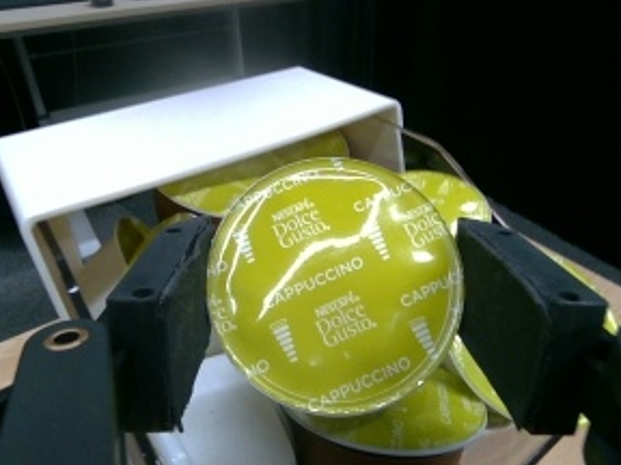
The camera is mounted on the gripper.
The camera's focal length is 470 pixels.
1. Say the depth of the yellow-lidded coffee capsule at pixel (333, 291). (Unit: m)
It's 0.087 metres away.
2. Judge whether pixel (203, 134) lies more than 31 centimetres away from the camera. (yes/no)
No
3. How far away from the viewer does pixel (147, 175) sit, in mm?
It's about 133 millimetres away.
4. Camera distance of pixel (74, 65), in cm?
Approximately 146.0 centimetres.
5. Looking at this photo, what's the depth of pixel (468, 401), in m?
Roughly 0.122 metres from the viewpoint.
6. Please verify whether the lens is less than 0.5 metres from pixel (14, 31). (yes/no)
No
